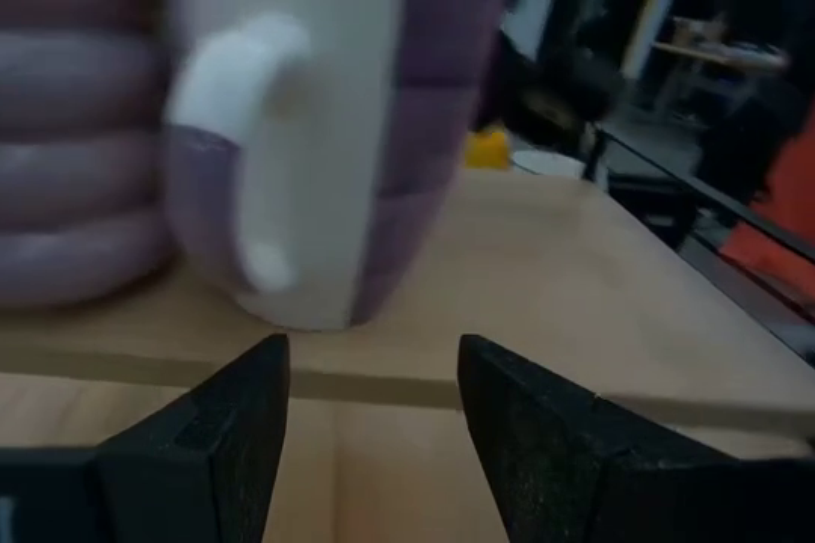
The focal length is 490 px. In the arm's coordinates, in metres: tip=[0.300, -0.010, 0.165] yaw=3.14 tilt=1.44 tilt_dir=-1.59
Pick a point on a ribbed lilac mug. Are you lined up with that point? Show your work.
Ribbed lilac mug: at (323, 98)
Spot straight below the gripper: (368, 444)
Gap right in the picture ≈ -0.019 m
Gap up in the picture ≈ 0.022 m
Picture right, in the arm's axes = (cos(yaw), sin(yaw)) = (cos(3.14), sin(3.14)) = (-1.000, 0.002)
Picture up, in the arm's axes = (-sin(yaw), cos(yaw)) = (-0.002, -1.000)
Move = gap right × picture right + gap up × picture up = -0.019 × (-1.000, 0.002) + 0.022 × (-0.002, -1.000) = (0.019, -0.022) m
New position = tip + move = (0.300, -0.010) + (0.019, -0.022) = (0.319, -0.032) m
Length of the move = √(0.019² + (-0.022)²) = 0.029 m
Lined up (within 0.02 m)? 0.029 ≥ 0.02, so no
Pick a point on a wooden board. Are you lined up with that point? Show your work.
Wooden board: at (544, 273)
Spot straight below the gripper: (368, 444)
Gap right in the picture ≈ 0.079 m
Gap up in the picture ≈ 0.096 m
Picture right, in the arm's axes = (cos(yaw), sin(yaw)) = (cos(3.14), sin(3.14)) = (-1.000, 0.002)
Picture up, in the arm's axes = (-sin(yaw), cos(yaw)) = (-0.002, -1.000)
Move = gap right × picture right + gap up × picture up = 0.079 × (-1.000, 0.002) + 0.096 × (-0.002, -1.000) = (-0.079, -0.096) m
New position = tip + move = (0.300, -0.010) + (-0.079, -0.096) = (0.221, -0.106) m
Length of the move = √((-0.079)² + (-0.096)²) = 0.124 m
Lined up (within 0.02 m)? 0.124 ≥ 0.02, so no
